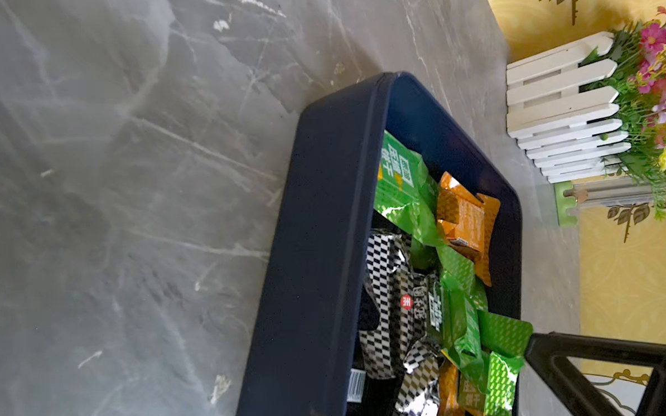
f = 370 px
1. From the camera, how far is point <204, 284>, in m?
about 0.164 metres
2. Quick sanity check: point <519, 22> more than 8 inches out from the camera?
yes
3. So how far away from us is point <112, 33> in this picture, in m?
about 0.153 metres
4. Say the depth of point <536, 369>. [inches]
about 7.4 inches
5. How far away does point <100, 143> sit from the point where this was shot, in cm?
about 14.6 centimetres
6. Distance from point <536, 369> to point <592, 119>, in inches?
about 12.7 inches
